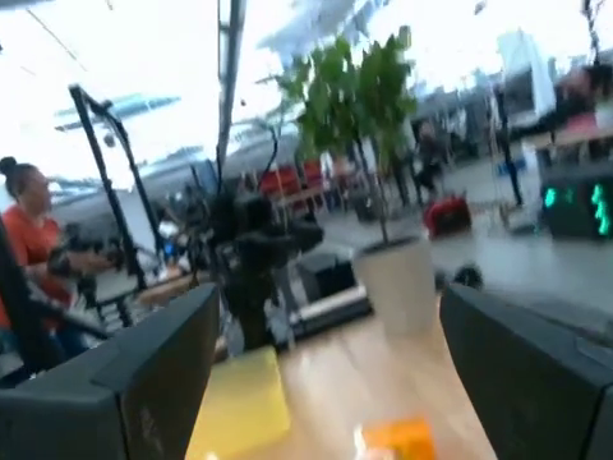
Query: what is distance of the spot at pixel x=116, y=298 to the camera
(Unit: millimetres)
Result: 2184
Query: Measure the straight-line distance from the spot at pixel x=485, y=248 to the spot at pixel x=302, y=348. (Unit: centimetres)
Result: 382.6
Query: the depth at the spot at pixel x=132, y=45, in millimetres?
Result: 4543
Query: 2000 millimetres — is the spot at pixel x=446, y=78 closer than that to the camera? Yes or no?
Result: no
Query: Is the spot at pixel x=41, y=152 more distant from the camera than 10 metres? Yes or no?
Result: no
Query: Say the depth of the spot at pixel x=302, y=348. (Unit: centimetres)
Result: 73.7
